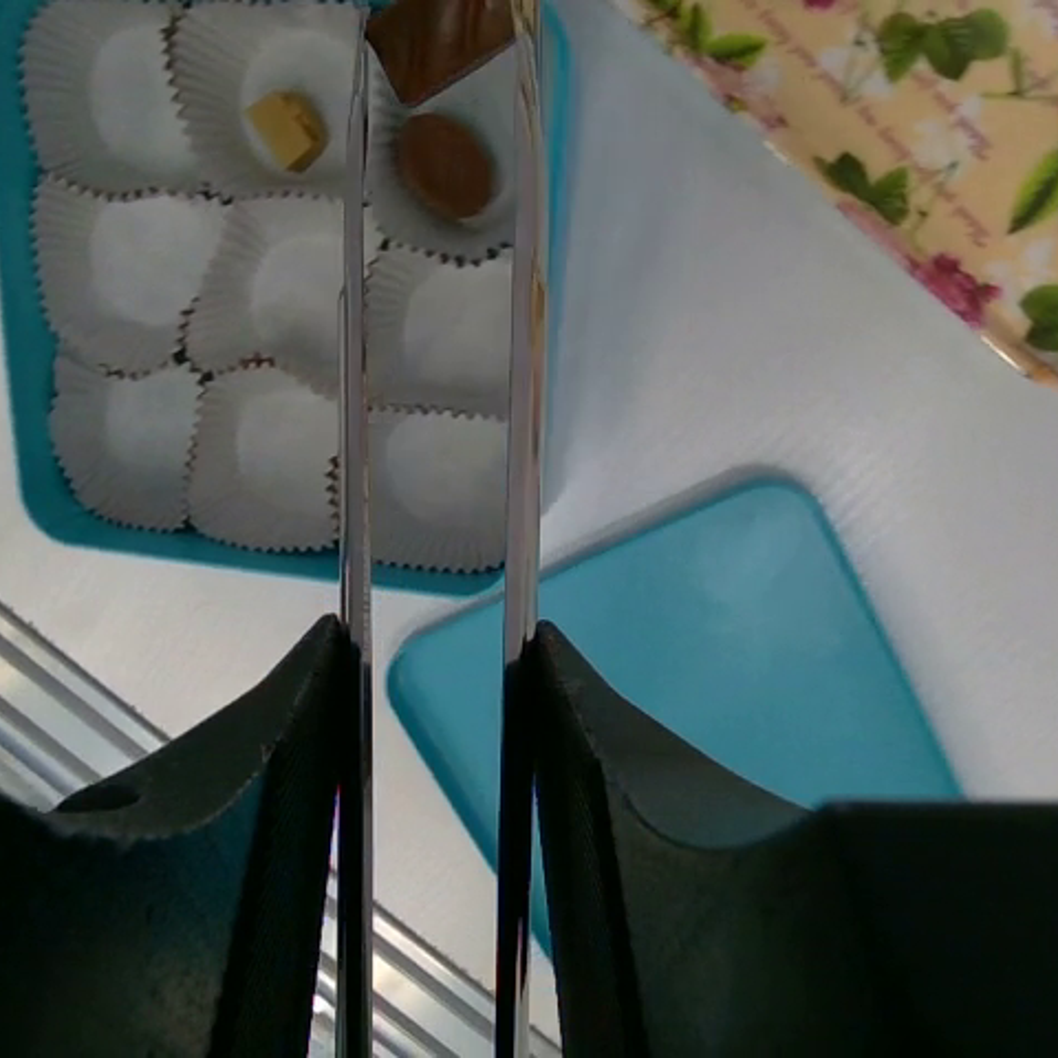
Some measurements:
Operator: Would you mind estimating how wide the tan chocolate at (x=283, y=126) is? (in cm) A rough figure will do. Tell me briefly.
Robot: Around 2 cm across.
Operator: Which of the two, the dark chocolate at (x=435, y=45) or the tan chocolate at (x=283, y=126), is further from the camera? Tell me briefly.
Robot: The tan chocolate, by depth.
